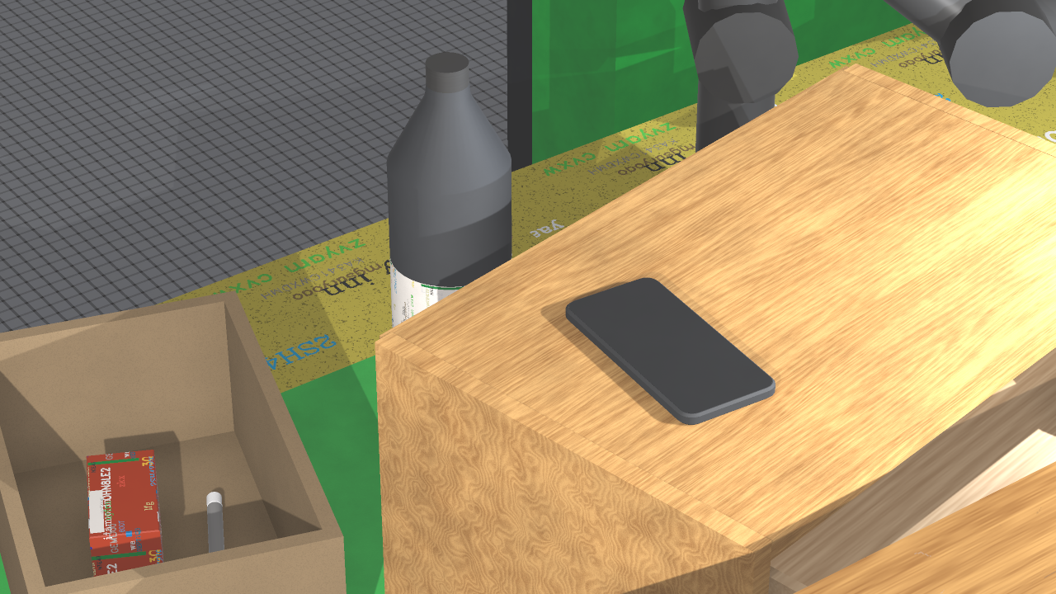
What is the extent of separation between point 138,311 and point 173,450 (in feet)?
0.390

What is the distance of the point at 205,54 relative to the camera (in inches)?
167.97

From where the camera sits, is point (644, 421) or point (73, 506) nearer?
point (644, 421)

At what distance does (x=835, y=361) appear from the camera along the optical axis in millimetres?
1580

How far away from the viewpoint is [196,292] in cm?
209.5

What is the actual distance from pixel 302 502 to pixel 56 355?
0.255 metres

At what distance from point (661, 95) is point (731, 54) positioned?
854mm

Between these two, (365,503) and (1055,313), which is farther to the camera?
(365,503)

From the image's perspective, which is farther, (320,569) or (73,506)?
(73,506)

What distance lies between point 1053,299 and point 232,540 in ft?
1.967

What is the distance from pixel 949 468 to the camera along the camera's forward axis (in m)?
1.677

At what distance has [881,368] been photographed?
1574 mm

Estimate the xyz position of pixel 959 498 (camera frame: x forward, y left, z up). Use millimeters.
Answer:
(1651, -277, -129)

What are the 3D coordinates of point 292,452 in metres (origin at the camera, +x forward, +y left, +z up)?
(1.716, 0.157, -0.104)

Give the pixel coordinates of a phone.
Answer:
(670, 351)

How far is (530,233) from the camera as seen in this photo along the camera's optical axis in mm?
2171

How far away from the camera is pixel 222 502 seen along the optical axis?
1.860 meters

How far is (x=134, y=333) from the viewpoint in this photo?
185.7 centimetres
